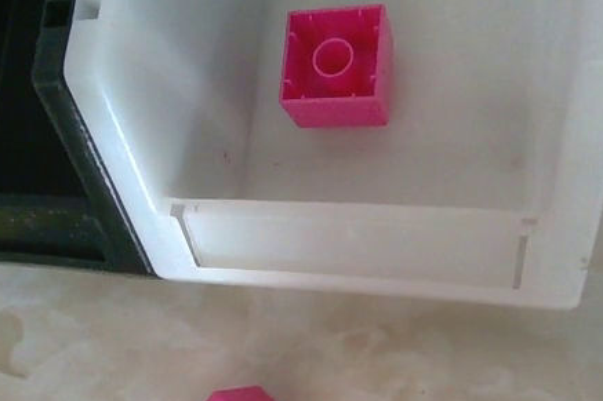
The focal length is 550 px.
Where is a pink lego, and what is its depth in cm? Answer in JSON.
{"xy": [337, 73], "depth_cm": 16.5}
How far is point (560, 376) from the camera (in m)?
0.16
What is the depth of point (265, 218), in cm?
14.3
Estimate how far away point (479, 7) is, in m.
0.18
